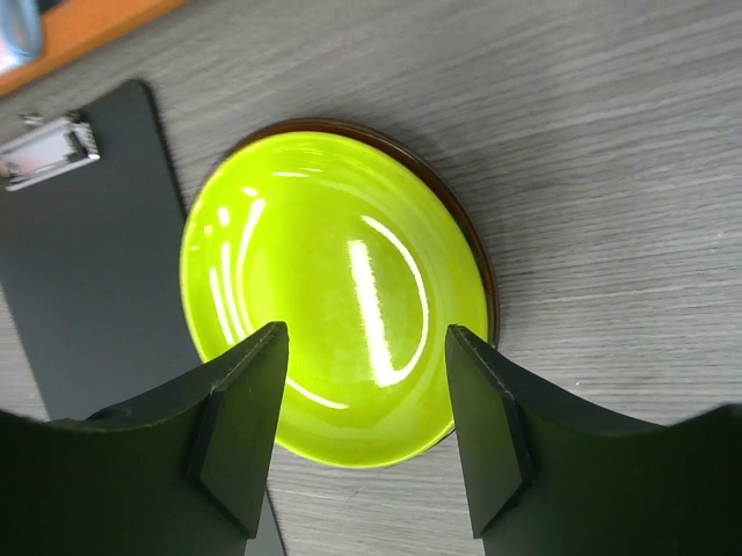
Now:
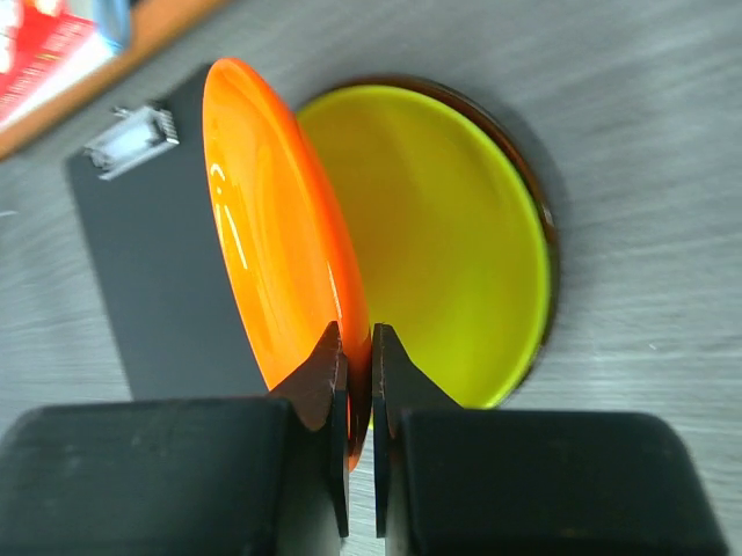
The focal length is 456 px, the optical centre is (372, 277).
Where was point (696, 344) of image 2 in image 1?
[613, 382]
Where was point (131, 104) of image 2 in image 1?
[43, 111]
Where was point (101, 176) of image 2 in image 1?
[8, 187]
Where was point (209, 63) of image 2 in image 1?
[135, 78]
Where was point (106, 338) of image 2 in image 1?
[17, 360]
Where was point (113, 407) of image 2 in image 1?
on the gripper
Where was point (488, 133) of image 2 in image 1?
[433, 188]
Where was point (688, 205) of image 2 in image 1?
[609, 261]
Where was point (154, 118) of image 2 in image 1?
[72, 131]
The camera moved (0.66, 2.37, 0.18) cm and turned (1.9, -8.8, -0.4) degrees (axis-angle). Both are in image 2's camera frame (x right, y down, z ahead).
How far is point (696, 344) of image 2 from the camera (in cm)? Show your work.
Same point in image 1: (613, 382)
Lens distortion: small
Corrected for the turn = (613, 382) rotated by (-1.9, 8.8, 0.4) degrees = (713, 412)
Parallax in y = 412 - 344 = 68 px
Pixels from centre = 412 - 277 = 135 px
Depth = (focal length × move down - pixels from centre × move ahead) / parallax = (456 × 2.37 - 135 × 0.18) / 68 = (1080.72 - 24.3) / 68 = 1056.42 / 68 = 15.5 cm
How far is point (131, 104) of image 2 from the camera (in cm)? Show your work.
Same point in image 1: (43, 111)
Lens distortion: small
Corrected for the turn = (43, 111) rotated by (-1.9, 8.8, 0.4) degrees = (143, 140)
Parallax in y = 140 - 104 = 36 px
Pixels from centre = 140 - 277 = -137 px
Depth = (focal length × move down - pixels from centre × move ahead) / parallax = (456 × 2.37 - (-137) × 0.18) / 36 = (1080.72 - (-24.66)) / 36 = 1105.38 / 36 = 30.7 cm
